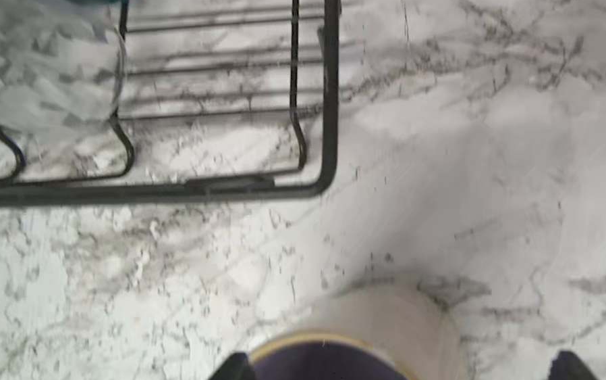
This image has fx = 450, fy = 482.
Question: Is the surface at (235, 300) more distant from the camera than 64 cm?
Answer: No

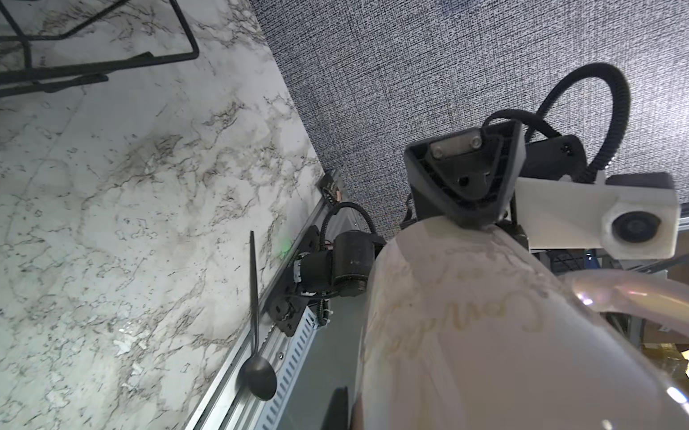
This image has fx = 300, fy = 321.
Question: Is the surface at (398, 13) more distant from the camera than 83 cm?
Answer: No

